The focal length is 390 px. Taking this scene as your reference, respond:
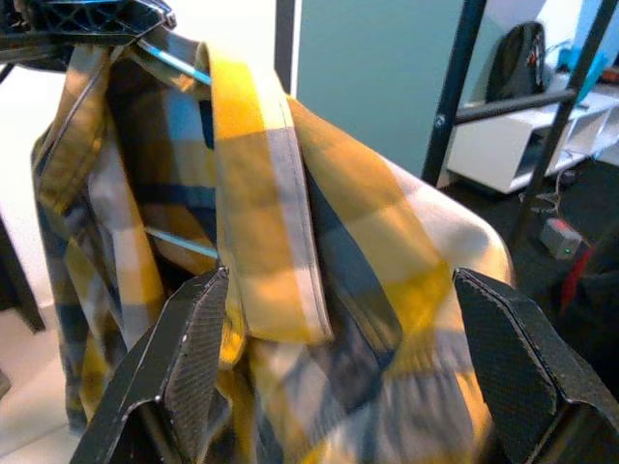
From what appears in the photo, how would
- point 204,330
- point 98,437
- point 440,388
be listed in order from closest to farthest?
1. point 98,437
2. point 204,330
3. point 440,388

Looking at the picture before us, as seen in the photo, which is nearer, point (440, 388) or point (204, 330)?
point (204, 330)

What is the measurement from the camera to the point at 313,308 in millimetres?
162

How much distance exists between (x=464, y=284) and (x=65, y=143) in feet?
0.679

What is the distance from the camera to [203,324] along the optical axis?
8.7 centimetres

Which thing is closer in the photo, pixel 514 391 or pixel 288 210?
pixel 514 391

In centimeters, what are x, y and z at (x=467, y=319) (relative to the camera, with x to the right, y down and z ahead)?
(4.3, 2.6, 10.5)

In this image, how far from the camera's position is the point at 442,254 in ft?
0.439

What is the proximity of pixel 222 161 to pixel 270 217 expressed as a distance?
0.029 m

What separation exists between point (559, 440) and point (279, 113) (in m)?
0.129

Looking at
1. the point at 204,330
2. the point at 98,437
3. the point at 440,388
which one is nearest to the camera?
the point at 98,437

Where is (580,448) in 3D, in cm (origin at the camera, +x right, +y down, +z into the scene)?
(4.7, 3.9, 6.8)

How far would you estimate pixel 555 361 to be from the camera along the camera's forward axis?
0.238 ft

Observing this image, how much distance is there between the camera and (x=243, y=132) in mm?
153

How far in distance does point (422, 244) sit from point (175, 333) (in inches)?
3.51

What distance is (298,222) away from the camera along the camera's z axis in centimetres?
15.7

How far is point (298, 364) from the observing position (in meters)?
0.176

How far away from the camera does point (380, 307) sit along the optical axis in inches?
5.93

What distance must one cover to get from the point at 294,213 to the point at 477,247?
0.223 feet

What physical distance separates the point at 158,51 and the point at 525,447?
0.195 metres

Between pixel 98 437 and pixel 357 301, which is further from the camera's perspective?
pixel 357 301

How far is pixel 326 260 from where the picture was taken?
0.162 metres

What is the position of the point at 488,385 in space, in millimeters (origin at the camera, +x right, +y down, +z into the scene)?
(43, 38, 92)
